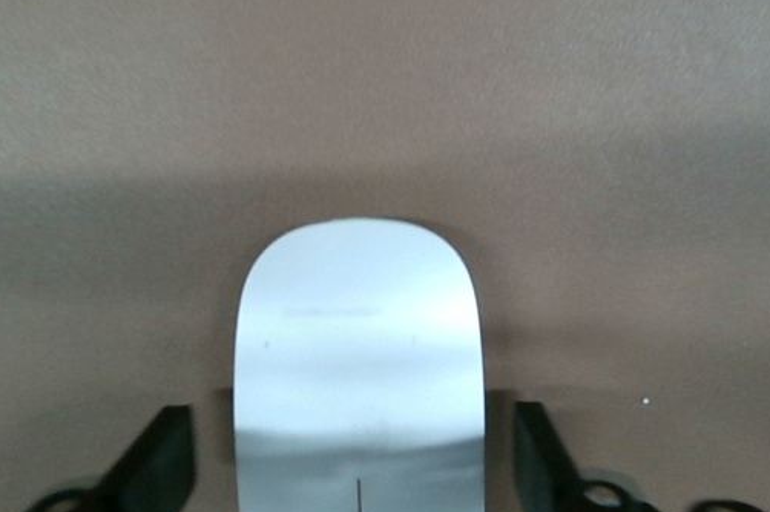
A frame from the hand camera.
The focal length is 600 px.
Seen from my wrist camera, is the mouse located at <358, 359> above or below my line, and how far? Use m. up 0.027 m
